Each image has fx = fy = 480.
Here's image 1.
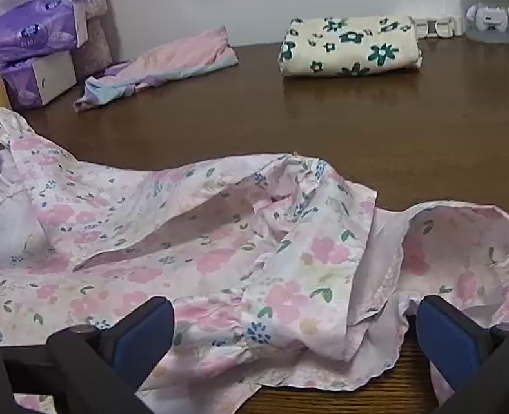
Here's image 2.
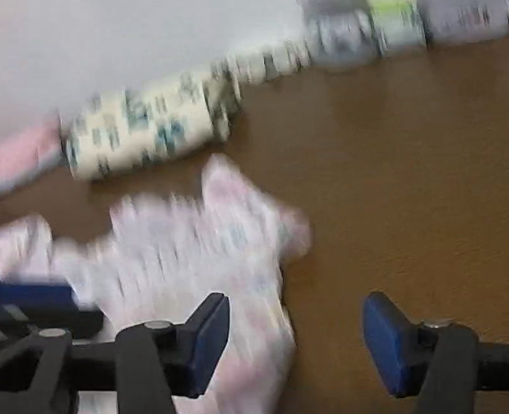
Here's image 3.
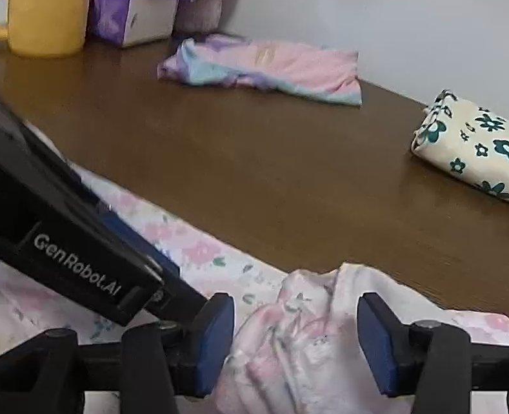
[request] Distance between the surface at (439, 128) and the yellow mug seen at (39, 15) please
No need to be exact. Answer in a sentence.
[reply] I get 43 cm.
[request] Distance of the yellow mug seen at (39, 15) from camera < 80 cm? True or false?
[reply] True
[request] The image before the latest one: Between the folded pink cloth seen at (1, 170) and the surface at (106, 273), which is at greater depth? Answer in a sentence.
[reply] It's the folded pink cloth seen at (1, 170).
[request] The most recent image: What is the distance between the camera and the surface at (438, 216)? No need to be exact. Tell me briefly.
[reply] Depth: 37 cm.
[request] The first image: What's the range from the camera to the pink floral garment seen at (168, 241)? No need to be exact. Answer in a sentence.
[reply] It's about 29 cm away.
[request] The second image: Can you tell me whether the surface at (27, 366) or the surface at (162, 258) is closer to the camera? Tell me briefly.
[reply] Looks like the surface at (27, 366).
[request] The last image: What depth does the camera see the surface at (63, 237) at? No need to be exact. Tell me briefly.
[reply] Estimated at 12 cm.
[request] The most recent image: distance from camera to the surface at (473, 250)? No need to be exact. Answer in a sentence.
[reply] The surface at (473, 250) sits about 34 cm away.
